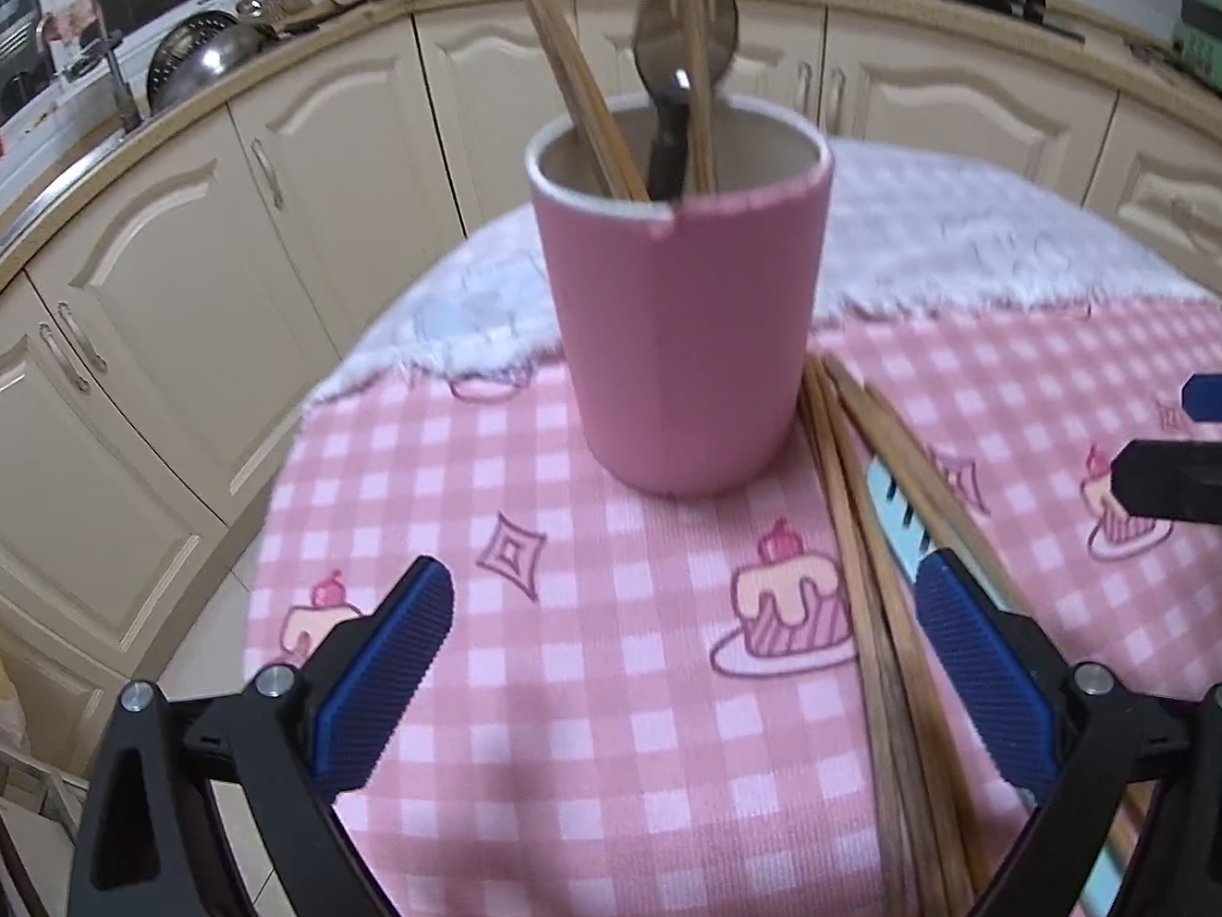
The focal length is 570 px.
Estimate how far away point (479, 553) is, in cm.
18.0
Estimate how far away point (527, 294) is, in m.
0.27
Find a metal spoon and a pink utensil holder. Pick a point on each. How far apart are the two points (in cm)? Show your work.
Metal spoon: at (658, 19), depth ≈ 15.1 cm
Pink utensil holder: at (684, 308), depth ≈ 13.2 cm
Offset in the image plane ≈ 9.9 cm
Depth offset = 15.1 − 13.2 = 1.9 cm
Straight-line distance = √(offset in the image plane² + depth offset²) = √(9.9² + 1.9²) = 10.1 cm
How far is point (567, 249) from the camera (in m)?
0.13
